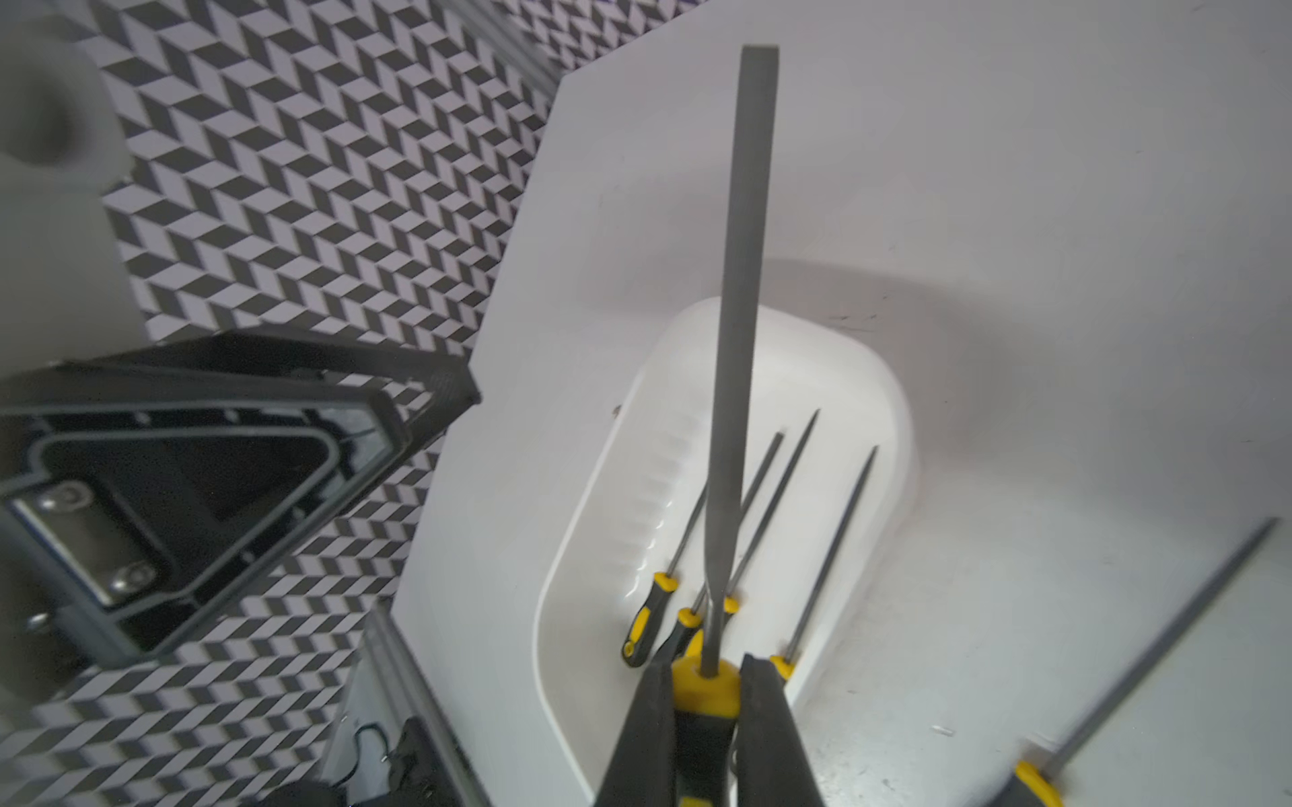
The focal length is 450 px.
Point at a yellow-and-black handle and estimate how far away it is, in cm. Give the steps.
Location: (643, 629)
Edges: (629, 666), (667, 574)
Span in the image = sqrt((667 - 629)^2 + (666 - 574)^2) = 100 px
Real span: about 6.0 cm
Depth = focal length * real span / span in the image = 450 * 6.0 / 100 = 27.0 cm
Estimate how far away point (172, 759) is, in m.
0.49
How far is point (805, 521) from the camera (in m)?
0.24
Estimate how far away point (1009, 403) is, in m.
0.20
